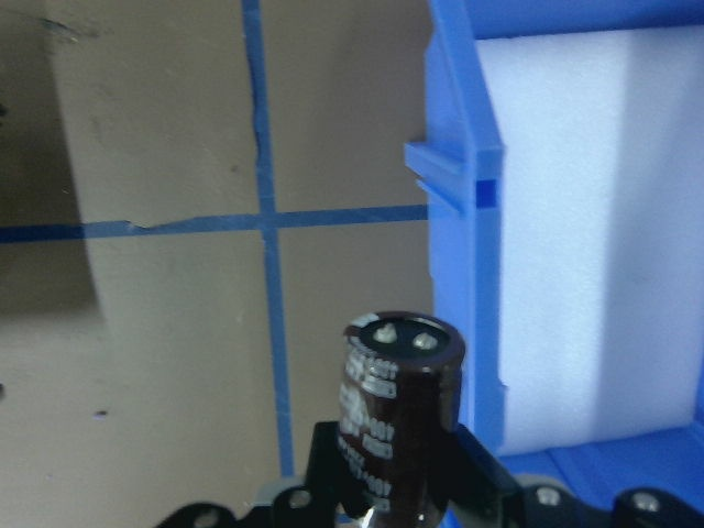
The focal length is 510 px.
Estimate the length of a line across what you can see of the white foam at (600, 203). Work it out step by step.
Real span ≈ 28.0 cm
Opposite edges: (590, 33), (615, 437)
Apparent span = √((615 − 590)² + (437 − 33)²) = 405 px
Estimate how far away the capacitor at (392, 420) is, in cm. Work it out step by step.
Real span ≈ 2.8 cm
Opposite edges: (341, 416), (455, 425)
Apparent span = √((455 − 341)² + (425 − 416)²) = 114 px
Distance = focal length × real span / apparent span = 510 × 2.8 / 114 = 12.5 cm
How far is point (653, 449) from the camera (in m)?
0.371
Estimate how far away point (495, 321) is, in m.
0.219
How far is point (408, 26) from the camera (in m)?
0.291
